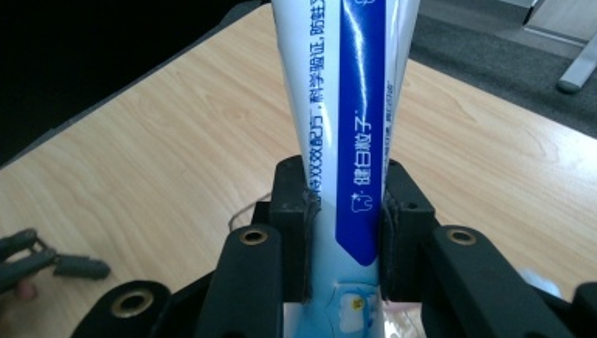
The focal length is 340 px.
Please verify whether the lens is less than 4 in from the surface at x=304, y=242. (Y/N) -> Y.
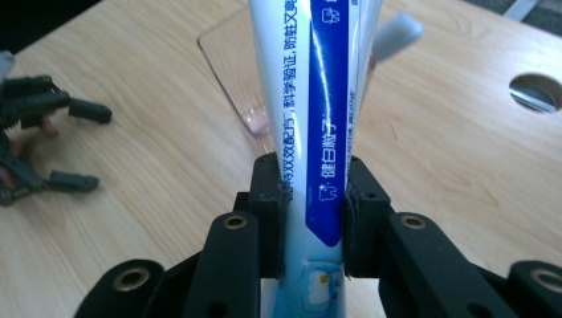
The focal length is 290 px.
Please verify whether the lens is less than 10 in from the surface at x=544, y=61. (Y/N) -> N.
